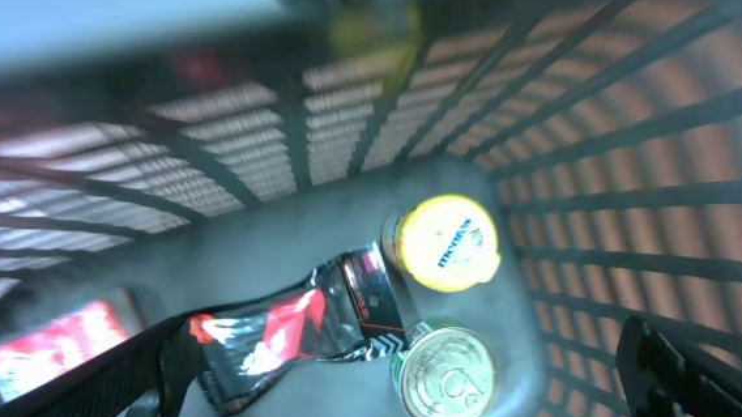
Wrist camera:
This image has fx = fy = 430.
> how wide the yellow-lidded jar located at (443, 243) is in inches? Digits only.
2.3
> Estimate the distance from the camera to the silver-topped tin can located at (444, 374). Use inches. Digits only.
12.2
